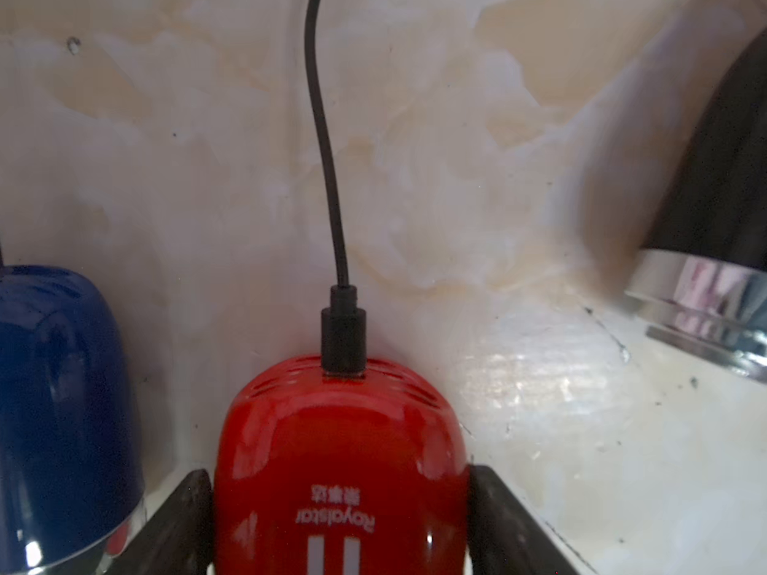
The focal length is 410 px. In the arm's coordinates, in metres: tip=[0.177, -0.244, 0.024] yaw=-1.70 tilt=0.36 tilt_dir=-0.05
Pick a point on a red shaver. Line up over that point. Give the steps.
Red shaver: pixel (339, 470)
Going straight down, the gripper lands at: (332, 499)
Offset right in the picture ≈ 0.002 m
Offset up in the picture ≈ 0.016 m
Picture right, in the arm's axes = (cos(yaw), sin(yaw)) = (cos(-1.70), sin(-1.70)) = (-0.129, -0.992)
Picture up, in the arm's axes = (-sin(yaw), cos(yaw)) = (0.992, -0.129)
Move = offset right * picture right + offset up * picture up = 0.002 * (-0.129, -0.992) + 0.016 * (0.992, -0.129) = (0.016, -0.004) m
Goal = tip + move = (0.177, -0.244) + (0.016, -0.004) = (0.193, -0.248) m
Distance to move = sqrt(0.016^2 + (-0.004)^2) = 0.016 m
Already lined up (within 0.02 m)? 0.016 < 0.02, so yes
